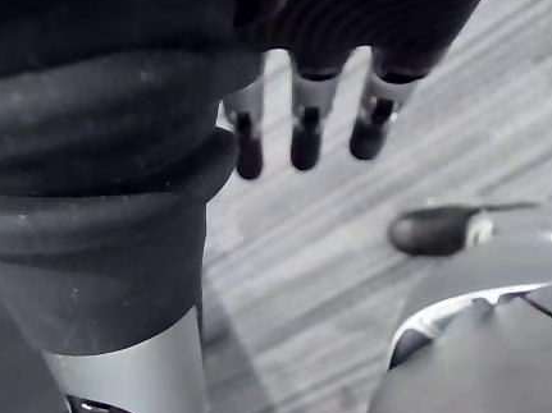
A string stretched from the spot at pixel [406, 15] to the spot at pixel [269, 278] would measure 560 millimeters.
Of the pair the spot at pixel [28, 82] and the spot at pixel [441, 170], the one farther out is the spot at pixel [441, 170].
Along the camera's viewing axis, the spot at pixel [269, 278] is 625 millimeters out.
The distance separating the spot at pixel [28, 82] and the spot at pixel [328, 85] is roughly 125 millimeters.
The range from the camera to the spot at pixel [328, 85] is 154 millimeters.
